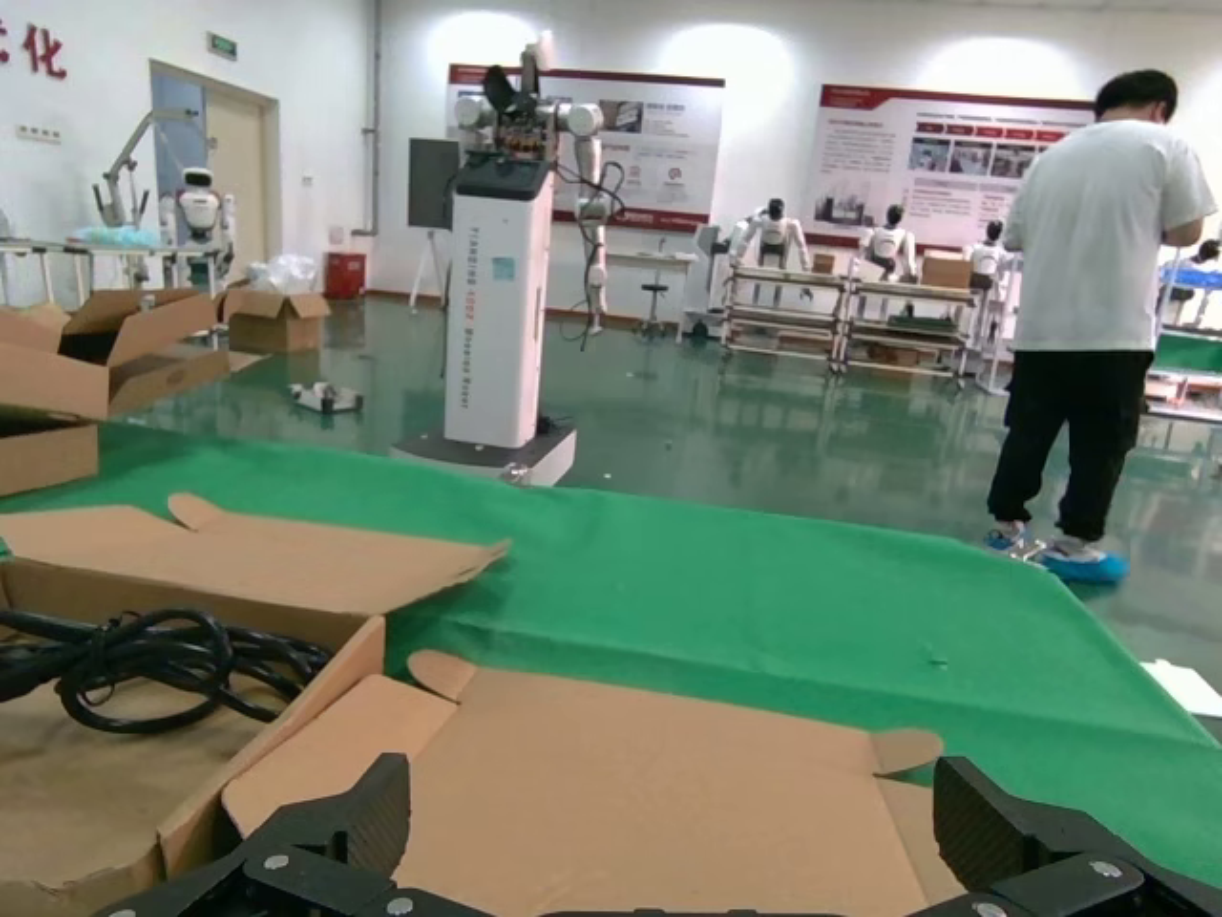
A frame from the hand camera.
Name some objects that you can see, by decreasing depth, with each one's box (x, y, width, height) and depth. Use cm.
1. red box: [325, 252, 42, 48]; 710.9 cm
2. metal rack: [722, 266, 256, 122]; 674.8 cm
3. red and white poster: [447, 65, 279, 166]; 672.5 cm
4. white robot: [731, 199, 80, 107]; 649.0 cm
5. white robot: [861, 204, 55, 77]; 640.4 cm
6. red and white poster: [813, 86, 281, 162]; 632.8 cm
7. open cardboard box: [920, 252, 52, 38]; 625.7 cm
8. white robot: [964, 220, 50, 124]; 610.7 cm
9. green exit sign: [208, 32, 31, 29]; 587.3 cm
10. white plastic bag: [246, 254, 71, 40]; 577.4 cm
11. open cardboard box: [221, 287, 109, 66]; 550.4 cm
12. white robot: [158, 168, 79, 109]; 549.8 cm
13. metal rack: [0, 239, 221, 67]; 467.8 cm
14. white robot: [393, 32, 229, 453]; 258.8 cm
15. open cardboard box: [0, 290, 227, 205]; 66.3 cm
16. black cable: [0, 609, 332, 127]; 36.2 cm
17. open cardboard box: [223, 651, 739, 266]; 34.8 cm
18. open cardboard box: [0, 495, 506, 422]; 32.7 cm

